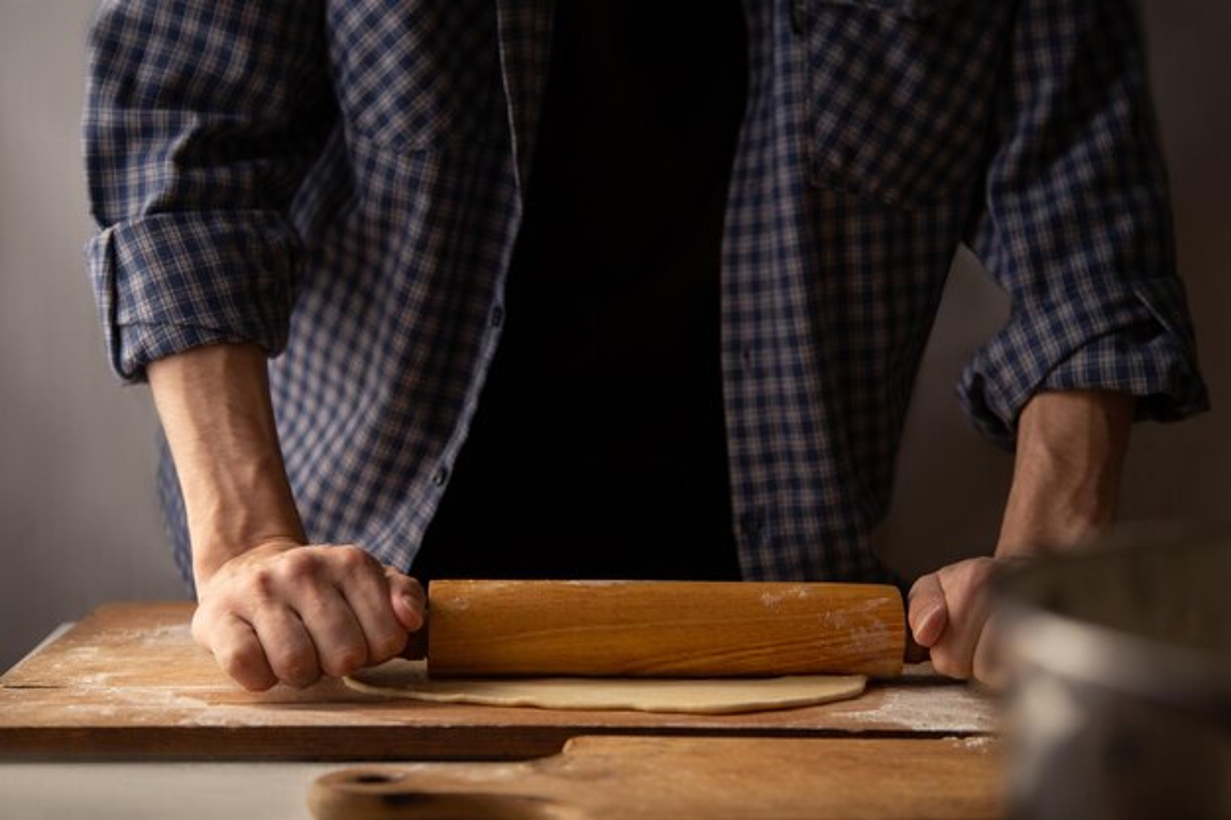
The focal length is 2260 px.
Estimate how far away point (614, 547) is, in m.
1.53
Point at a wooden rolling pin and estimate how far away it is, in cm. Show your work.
Location: (661, 628)
Opposite edges: (421, 632), (905, 628)
Apparent span = sqrt((905 - 421)**2 + (632 - 628)**2) = 484 px
Real span ~ 25.0 cm
Depth = focal length * real span / apparent span = 2260 * 25.0 / 484 = 116.7 cm
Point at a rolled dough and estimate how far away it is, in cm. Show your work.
Location: (610, 691)
Opposite edges: (347, 683), (858, 695)
Apparent span = sqrt((858 - 347)**2 + (695 - 683)**2) = 511 px
Real span ~ 25.9 cm
Depth = focal length * real span / apparent span = 2260 * 25.9 / 511 = 114.5 cm
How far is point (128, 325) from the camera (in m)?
1.32
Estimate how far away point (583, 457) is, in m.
1.52
